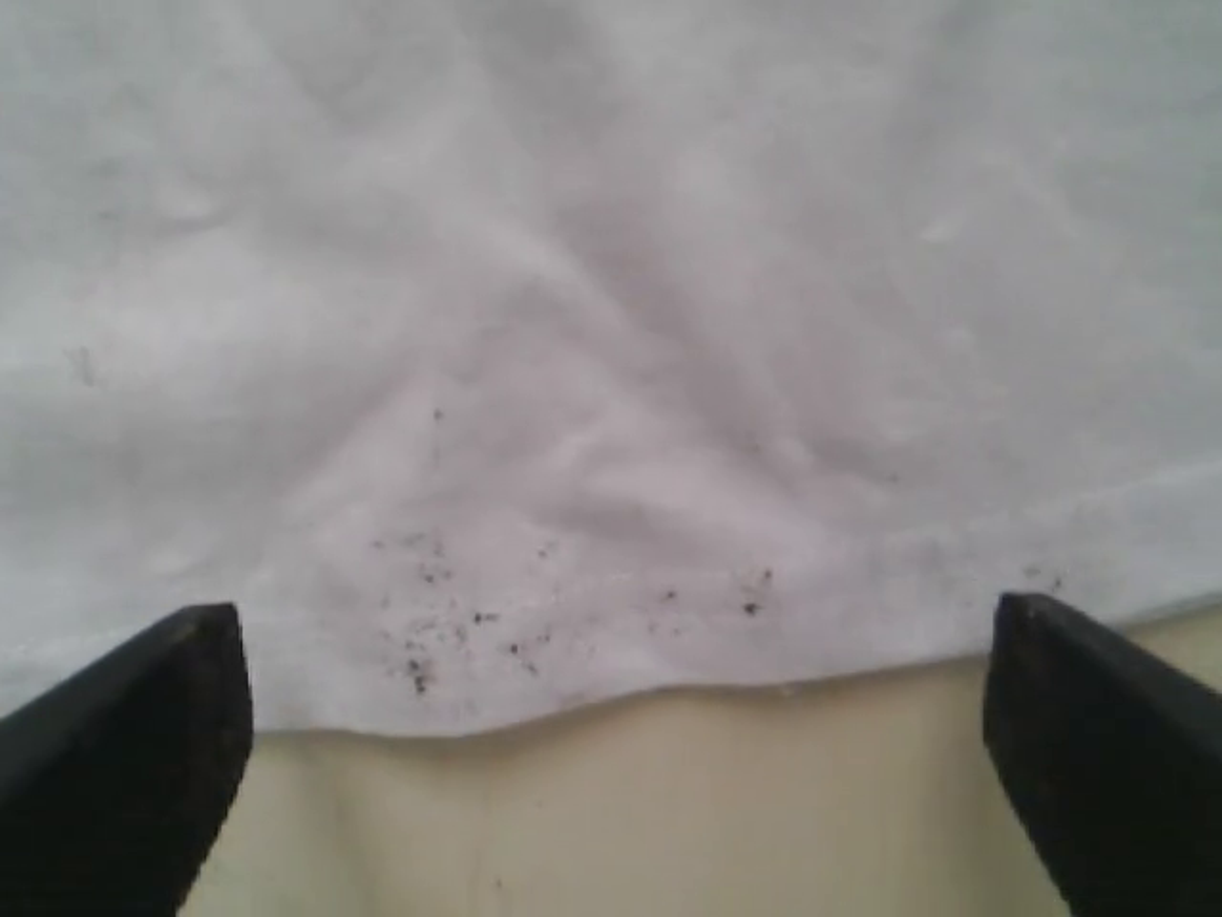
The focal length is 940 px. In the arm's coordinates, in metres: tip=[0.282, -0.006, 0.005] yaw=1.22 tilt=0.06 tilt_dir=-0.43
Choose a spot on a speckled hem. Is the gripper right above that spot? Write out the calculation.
Speckled hem: pixel (575, 669)
Where the gripper would land: (619, 593)
Gap right in the picture: about -0.006 m
Gap up in the picture: about -0.011 m
Picture right, in the arm's axes = (cos(yaw), sin(yaw)) = (cos(1.22), sin(1.22)) = (0.344, 0.939)
Picture up, in the arm's axes = (-sin(yaw), cos(yaw)) = (-0.939, 0.344)
Move = gap right * picture right + gap up * picture up = -0.006 * (0.344, 0.939) + (-0.011) * (-0.939, 0.344) = (0.008, -0.009) m
Target = tip + move = (0.282, -0.006) + (0.008, -0.009) = (0.290, -0.015) m
Distance to move = sqrt(0.008^2 + (-0.009)^2) = 0.012 m
Lined up (within 0.02 m)? 0.012 < 0.02, so yes
